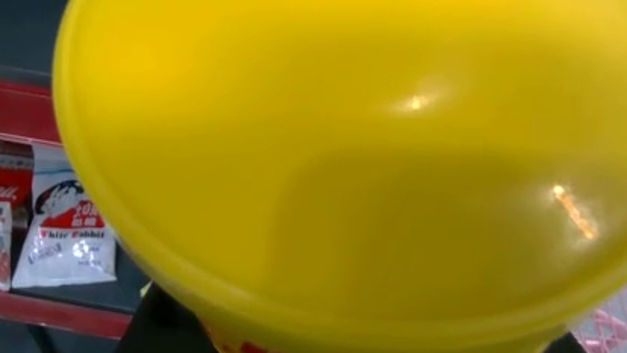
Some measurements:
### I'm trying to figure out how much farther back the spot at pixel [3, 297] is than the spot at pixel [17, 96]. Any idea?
0.345 m

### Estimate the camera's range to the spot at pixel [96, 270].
0.668 m

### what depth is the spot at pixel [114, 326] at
0.660 m

